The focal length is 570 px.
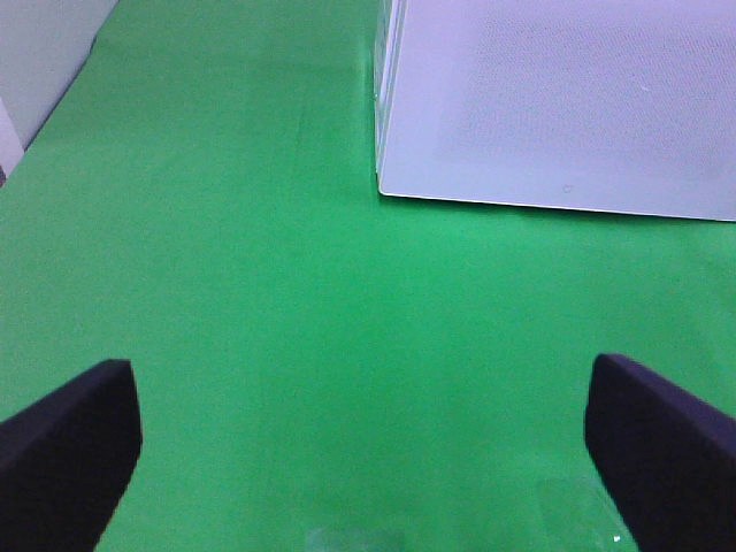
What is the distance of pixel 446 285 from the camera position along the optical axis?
478 mm

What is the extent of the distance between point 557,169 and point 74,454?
0.482m

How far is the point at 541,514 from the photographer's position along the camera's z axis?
0.355 meters

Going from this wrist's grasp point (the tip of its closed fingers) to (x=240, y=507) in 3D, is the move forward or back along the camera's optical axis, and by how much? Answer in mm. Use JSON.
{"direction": "forward", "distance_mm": 224}

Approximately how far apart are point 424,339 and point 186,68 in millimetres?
458

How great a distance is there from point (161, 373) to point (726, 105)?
48.5 cm

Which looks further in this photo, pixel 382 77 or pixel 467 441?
pixel 382 77

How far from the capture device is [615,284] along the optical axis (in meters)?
0.492

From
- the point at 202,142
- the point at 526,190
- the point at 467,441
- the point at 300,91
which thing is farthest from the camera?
the point at 300,91

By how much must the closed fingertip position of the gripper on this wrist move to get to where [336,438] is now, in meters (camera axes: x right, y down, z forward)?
(-0.020, 0.093, 0.258)

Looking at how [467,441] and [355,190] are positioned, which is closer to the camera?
[467,441]

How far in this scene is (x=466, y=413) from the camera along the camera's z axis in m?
0.398

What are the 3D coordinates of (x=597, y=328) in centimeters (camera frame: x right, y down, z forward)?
(18.6, 6.2, 45.9)

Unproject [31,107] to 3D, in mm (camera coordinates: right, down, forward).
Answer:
(-337, -145, 578)

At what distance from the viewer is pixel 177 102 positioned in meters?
0.634

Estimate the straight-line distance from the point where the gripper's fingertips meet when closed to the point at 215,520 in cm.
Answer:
26.9

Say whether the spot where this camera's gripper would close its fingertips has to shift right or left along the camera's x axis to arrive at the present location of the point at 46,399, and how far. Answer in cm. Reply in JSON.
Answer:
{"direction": "left", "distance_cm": 5.4}

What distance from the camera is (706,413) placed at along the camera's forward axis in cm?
9.3

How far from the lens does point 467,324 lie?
45.2 cm

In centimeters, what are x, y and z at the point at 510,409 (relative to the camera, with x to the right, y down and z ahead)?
(10.2, 11.2, 40.3)

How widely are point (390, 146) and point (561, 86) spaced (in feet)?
0.474

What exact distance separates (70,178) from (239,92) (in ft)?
0.694

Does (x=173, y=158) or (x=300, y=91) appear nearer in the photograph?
(x=173, y=158)

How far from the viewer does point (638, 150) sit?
49.5 centimetres

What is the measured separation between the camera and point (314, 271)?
18.82 inches

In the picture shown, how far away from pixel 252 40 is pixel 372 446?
1.844ft

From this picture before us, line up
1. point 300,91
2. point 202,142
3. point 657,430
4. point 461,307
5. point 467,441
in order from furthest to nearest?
1. point 300,91
2. point 202,142
3. point 461,307
4. point 467,441
5. point 657,430
